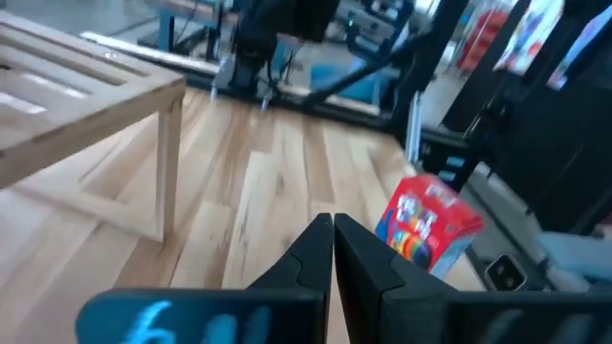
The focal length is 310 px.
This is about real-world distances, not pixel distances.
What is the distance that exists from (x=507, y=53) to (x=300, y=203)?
335.5 cm

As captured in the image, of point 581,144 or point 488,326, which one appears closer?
point 488,326

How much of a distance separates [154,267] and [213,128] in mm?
293

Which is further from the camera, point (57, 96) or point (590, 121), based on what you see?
point (590, 121)

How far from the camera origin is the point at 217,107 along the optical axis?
0.596 metres

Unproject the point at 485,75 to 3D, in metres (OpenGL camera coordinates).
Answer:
(1.795, 1.016, -3.116)

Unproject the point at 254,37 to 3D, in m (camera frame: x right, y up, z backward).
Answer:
(-0.102, 0.263, -0.591)

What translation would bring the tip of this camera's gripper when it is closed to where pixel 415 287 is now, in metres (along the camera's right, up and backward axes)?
(0.010, -0.002, 0.051)

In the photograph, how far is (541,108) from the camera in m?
2.358

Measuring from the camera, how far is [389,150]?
0.656 meters

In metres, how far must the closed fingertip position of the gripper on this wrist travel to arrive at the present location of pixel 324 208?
0.317

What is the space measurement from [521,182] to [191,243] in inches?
112.46

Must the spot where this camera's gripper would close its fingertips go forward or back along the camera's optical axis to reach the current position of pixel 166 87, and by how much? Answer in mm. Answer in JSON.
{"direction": "forward", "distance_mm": 106}

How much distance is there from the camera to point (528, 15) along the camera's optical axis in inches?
108.15

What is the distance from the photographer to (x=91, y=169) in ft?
1.188

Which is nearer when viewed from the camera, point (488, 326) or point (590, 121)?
point (488, 326)

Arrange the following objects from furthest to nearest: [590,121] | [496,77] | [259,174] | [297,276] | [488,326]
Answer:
[496,77] > [590,121] > [259,174] > [297,276] > [488,326]

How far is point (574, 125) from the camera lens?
85.35 inches

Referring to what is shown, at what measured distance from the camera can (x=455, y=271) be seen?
39.1 centimetres

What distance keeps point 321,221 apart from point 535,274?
365 mm

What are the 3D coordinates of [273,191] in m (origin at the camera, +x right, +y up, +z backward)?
(-0.047, -0.023, -0.427)

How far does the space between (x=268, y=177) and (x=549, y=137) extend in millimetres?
2649

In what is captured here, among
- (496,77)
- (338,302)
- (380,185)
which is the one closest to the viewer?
(338,302)

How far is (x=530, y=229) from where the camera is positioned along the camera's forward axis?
7.478 feet

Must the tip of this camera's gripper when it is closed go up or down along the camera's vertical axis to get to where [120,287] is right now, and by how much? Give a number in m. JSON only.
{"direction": "down", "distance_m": 0.075}

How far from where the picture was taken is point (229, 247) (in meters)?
0.325

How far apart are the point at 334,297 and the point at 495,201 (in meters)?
2.665
